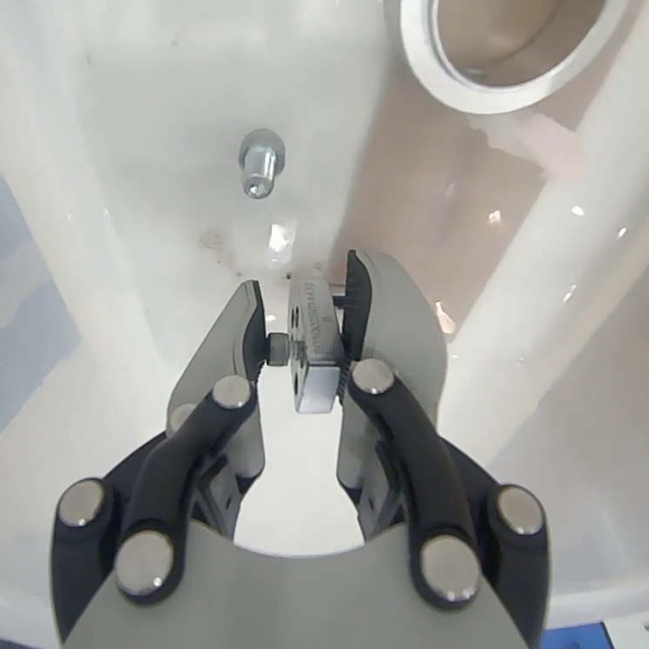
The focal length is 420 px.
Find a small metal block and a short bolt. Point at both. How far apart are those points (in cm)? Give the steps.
Small metal block: pixel (312, 355), depth ≈ 10.9 cm
Short bolt: pixel (262, 163), depth ≈ 11.3 cm
Gap in the image plane ≈ 5.4 cm
Depth gap = 11.3 − 10.9 = 0.4 cm
Straight-line distance = √(gap in the image plane² + depth gap²) = √(5.4² + 0.4²) = 5.4 cm
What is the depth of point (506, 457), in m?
0.26
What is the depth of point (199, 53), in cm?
9.5
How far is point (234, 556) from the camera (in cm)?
6.0
